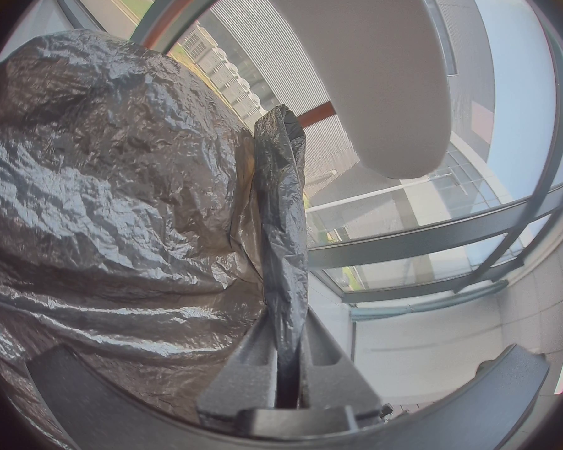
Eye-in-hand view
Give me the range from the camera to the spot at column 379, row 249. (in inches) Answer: About 38.4 inches.
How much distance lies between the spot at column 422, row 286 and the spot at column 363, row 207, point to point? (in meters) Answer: About 1.826 meters.
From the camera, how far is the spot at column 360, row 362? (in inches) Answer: About 90.5 inches.
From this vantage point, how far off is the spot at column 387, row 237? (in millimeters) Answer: About 979 millimeters.
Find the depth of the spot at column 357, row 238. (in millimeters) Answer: About 1076 millimeters.
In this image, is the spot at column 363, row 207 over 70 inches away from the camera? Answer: No.
